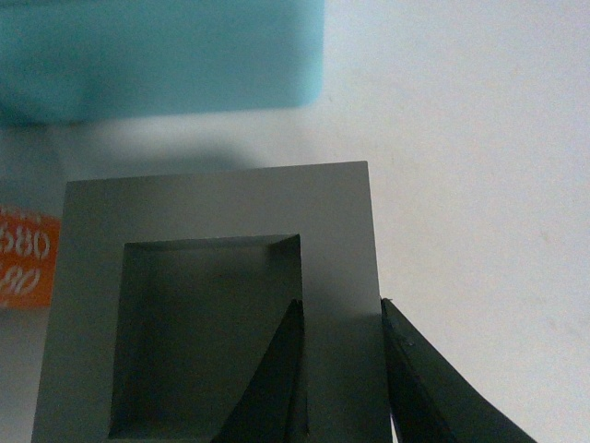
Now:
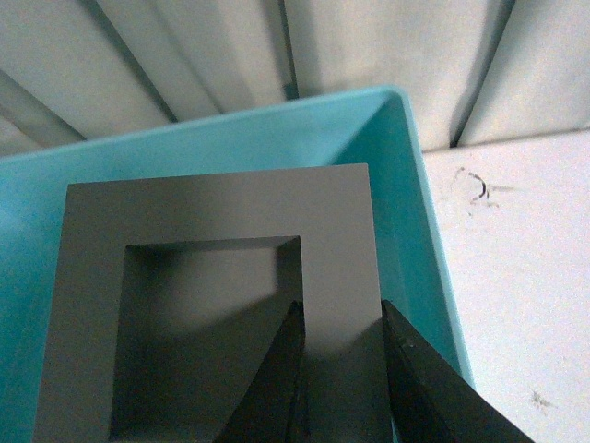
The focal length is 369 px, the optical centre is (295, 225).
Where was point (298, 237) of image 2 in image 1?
moved
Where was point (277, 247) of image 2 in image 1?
moved
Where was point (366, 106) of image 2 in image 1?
out of view
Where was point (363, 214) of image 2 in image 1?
moved
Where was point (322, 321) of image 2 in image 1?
moved
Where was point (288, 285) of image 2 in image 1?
moved
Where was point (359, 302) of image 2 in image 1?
moved
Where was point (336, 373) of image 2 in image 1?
moved
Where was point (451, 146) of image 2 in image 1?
out of view
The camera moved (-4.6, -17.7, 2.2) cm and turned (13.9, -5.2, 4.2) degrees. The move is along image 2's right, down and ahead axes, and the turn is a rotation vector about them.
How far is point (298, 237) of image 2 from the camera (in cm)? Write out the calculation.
Same point in image 1: it moved, so can't triangulate
Depth ≈ 9.5 cm
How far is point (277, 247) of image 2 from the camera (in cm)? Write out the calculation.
Same point in image 1: it moved, so can't triangulate
Depth ≈ 10.7 cm
